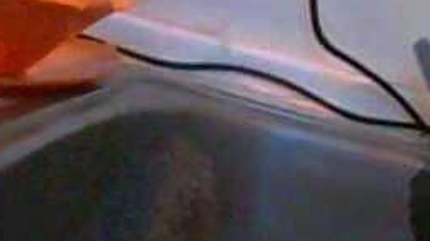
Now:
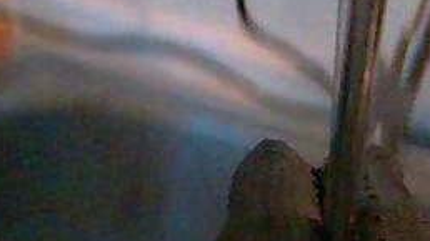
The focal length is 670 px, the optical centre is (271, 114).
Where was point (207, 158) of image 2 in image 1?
[292, 161]
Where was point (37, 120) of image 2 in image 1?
[146, 125]
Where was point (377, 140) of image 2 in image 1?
out of view
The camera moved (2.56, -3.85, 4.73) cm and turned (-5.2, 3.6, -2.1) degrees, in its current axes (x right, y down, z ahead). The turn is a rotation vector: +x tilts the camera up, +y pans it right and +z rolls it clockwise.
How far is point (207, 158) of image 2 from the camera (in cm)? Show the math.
Same point in image 1: (292, 161)
Lens distortion: small
Corrected for the turn = (292, 161) rotated by (5.2, -3.6, 2.1) degrees = (249, 100)
Parallax in y = 100 − 158 = -58 px
Pixels from centre = 100 − 114 = -14 px
Depth = (focal length × move down − pixels from centre × move ahead) ÷ parallax = (670 × (-3.85) − (-14) × 4.73) ÷ (-58) = (-2579.5 − (-66.22)) ÷ (-58) = -2513.28 ÷ (-58) = 43.3 cm
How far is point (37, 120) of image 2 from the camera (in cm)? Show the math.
Same point in image 1: (146, 125)
Lens distortion: small
Corrected for the turn = (146, 125) rotated by (5.2, -3.6, 2.1) degrees = (102, 58)
Parallax in x = 102 − 37 = 65 px
Pixels from centre = 102 − 271 = -169 px
Depth = (focal length × move right − pixels from centre × move ahead) ÷ parallax = (670 × 2.56 − (-169) × 4.73) ÷ 65 = (1715.2 − (-799.37)) ÷ 65 = 2514.57 ÷ 65 = 38.7 cm
